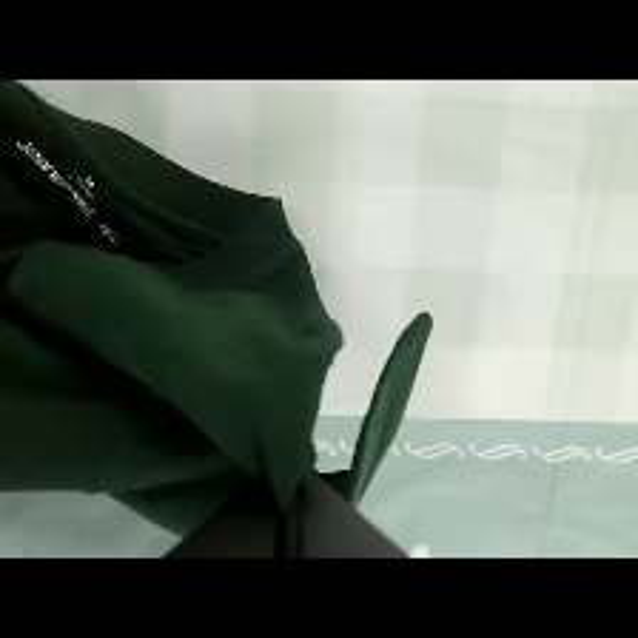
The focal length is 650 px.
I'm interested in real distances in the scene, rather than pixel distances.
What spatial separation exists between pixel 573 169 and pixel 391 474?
0.607ft

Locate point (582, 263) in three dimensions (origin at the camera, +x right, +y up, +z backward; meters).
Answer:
(0.158, 0.047, -0.338)

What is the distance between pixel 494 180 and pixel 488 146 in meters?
0.02

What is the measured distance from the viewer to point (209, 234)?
0.986ft

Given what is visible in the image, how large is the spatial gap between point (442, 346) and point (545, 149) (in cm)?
10.9

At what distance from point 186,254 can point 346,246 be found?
0.272 ft

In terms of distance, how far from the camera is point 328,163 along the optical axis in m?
0.32

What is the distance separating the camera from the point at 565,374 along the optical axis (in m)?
0.36

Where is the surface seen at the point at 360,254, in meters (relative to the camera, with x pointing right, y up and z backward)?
(0.042, 0.051, -0.332)

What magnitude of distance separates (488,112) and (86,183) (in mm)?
192

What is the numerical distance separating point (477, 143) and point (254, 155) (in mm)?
109

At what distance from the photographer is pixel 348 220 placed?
0.33m

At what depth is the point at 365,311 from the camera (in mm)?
341

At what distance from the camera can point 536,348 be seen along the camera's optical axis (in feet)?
1.15

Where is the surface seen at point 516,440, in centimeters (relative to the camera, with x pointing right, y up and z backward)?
(13.5, -4.8, -36.7)

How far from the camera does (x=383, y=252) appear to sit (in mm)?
332

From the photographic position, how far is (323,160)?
31.8 centimetres

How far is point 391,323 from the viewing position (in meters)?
0.34
